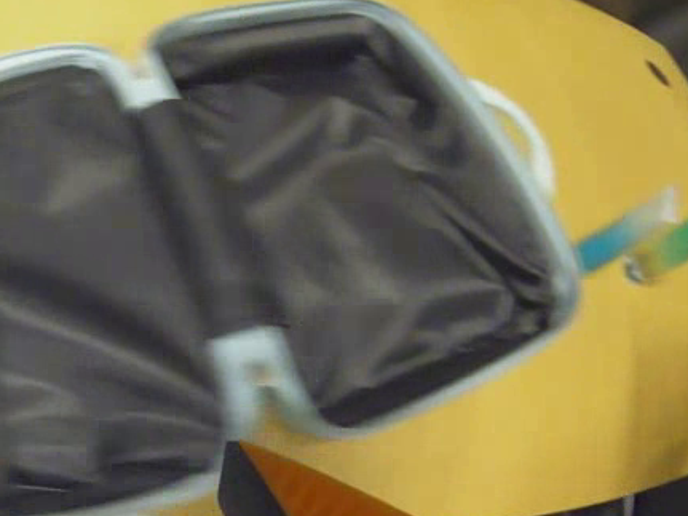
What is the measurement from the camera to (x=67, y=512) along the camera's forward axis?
0.195 metres

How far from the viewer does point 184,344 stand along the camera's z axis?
259 mm

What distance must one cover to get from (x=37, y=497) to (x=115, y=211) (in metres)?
0.191

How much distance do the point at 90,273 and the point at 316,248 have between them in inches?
5.88

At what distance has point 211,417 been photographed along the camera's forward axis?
254mm

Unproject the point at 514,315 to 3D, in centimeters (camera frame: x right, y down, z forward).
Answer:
(13.5, 4.6, 37.4)

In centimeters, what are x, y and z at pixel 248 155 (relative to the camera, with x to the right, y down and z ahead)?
(-6.5, -8.1, 35.2)

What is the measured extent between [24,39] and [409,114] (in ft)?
1.143

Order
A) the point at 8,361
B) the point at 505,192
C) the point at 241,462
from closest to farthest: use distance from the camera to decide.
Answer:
the point at 241,462 < the point at 8,361 < the point at 505,192

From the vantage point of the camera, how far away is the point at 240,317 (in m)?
0.252

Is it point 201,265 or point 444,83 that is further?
point 444,83

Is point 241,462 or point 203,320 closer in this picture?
point 241,462

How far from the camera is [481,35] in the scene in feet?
1.828

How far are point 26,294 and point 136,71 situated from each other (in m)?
0.176

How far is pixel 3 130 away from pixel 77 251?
114 millimetres

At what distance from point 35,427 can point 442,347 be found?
10.27 inches

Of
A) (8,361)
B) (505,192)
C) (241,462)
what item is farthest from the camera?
(505,192)

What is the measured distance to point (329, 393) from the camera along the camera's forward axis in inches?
11.96

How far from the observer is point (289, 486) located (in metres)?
0.112

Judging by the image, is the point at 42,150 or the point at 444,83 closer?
the point at 42,150

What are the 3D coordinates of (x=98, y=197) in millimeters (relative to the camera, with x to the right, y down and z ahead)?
(-142, -41, 271)

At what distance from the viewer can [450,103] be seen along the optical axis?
1.248ft

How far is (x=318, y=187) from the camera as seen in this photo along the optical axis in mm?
362
